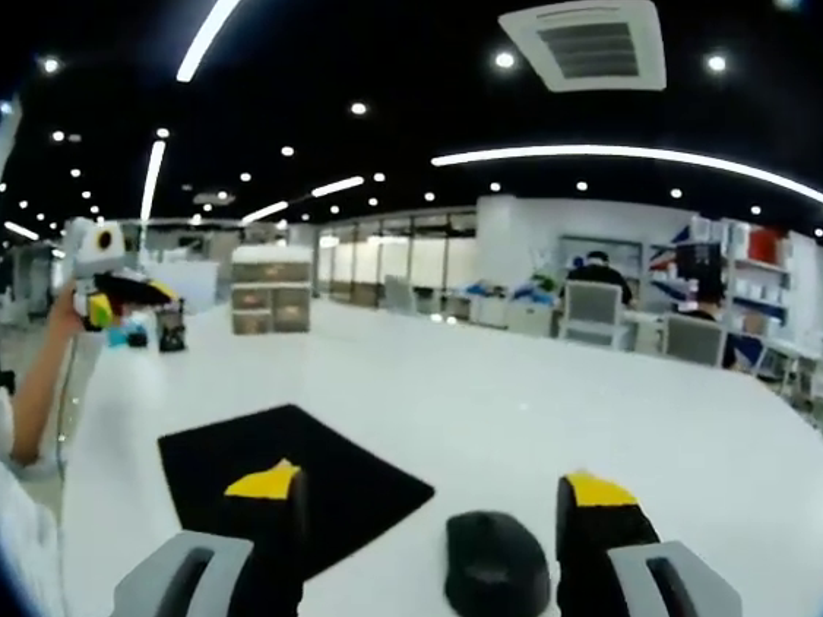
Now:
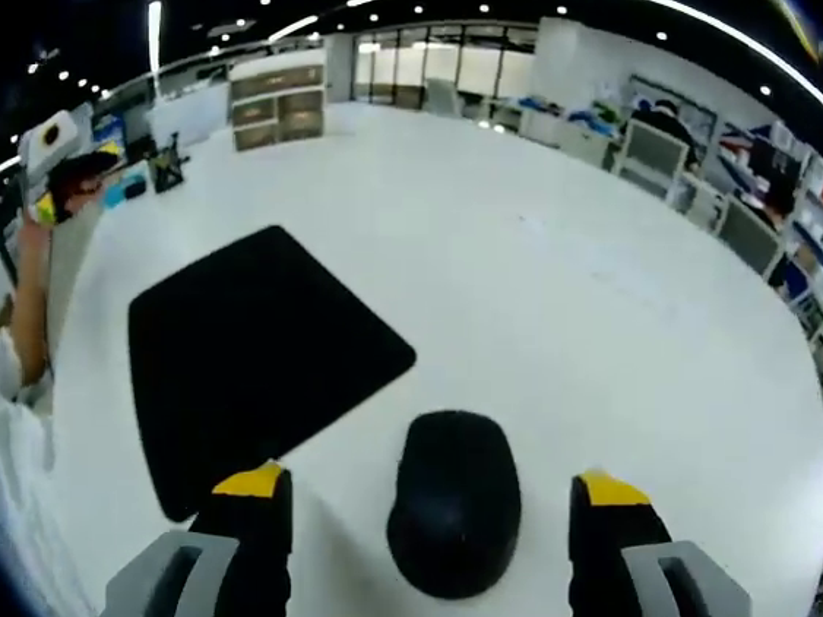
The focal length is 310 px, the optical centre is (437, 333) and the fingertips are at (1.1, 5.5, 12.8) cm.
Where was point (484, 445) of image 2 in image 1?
[512, 526]
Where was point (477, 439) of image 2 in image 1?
[505, 522]
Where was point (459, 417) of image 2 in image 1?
[488, 512]
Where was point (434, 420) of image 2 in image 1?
[463, 516]
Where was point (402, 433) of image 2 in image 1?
[440, 532]
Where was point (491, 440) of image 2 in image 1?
[517, 525]
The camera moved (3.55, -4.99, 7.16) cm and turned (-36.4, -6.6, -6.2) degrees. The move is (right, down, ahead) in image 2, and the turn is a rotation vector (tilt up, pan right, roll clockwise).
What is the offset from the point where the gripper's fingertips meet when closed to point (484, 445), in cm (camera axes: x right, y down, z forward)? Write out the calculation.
In image 1: (512, 526)
Lens distortion: too large to triangulate
Depth ≈ 13.9 cm
Right of the camera ≈ 2.2 cm
Down from the camera ≈ 5.3 cm
Offset = (right, down, depth) − fingertips = (2.2, 5.3, 13.9) − (1.1, 5.5, 12.8) = (1.1, -0.2, 1.1) cm
Between the fingers? maybe
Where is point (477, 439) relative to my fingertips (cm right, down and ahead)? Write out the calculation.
In image 1: (505, 522)
Lens distortion: too large to triangulate
Depth ≈ 14.1 cm
Right of the camera ≈ 1.9 cm
Down from the camera ≈ 5.0 cm
Offset = (right, down, depth) − fingertips = (1.9, 5.0, 14.1) − (1.1, 5.5, 12.8) = (0.8, -0.5, 1.3) cm
Between the fingers? maybe
